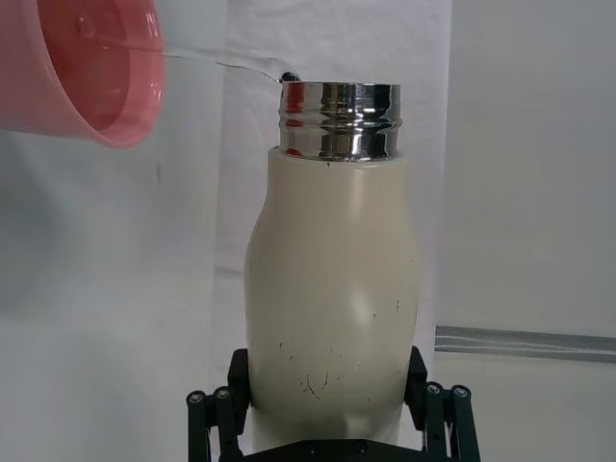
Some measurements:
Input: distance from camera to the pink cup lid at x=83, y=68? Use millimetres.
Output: 145mm
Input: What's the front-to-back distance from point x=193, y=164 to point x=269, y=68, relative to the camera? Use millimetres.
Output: 145mm
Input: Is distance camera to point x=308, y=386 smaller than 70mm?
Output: nope
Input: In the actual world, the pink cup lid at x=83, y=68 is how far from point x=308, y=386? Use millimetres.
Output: 147mm
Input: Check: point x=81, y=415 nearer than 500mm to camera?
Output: yep
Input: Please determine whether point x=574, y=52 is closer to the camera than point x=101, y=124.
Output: nope
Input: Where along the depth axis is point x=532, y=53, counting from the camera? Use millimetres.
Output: 738mm
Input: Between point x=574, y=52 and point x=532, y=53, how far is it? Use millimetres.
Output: 77mm
